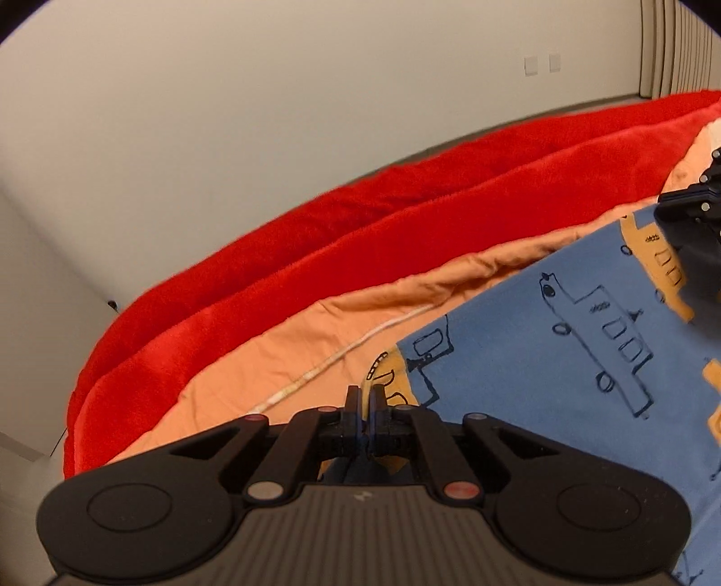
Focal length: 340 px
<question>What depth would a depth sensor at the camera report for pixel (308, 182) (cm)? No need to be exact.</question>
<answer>~112 centimeters</answer>
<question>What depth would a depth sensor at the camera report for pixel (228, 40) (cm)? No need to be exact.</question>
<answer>~65 centimeters</answer>
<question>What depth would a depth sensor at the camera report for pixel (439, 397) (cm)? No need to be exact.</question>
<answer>~15 centimeters</answer>
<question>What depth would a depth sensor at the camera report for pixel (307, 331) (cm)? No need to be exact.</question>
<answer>~21 centimeters</answer>
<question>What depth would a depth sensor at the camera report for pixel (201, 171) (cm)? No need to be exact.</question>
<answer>~92 centimeters</answer>
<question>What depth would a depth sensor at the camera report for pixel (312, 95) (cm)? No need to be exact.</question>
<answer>~89 centimeters</answer>
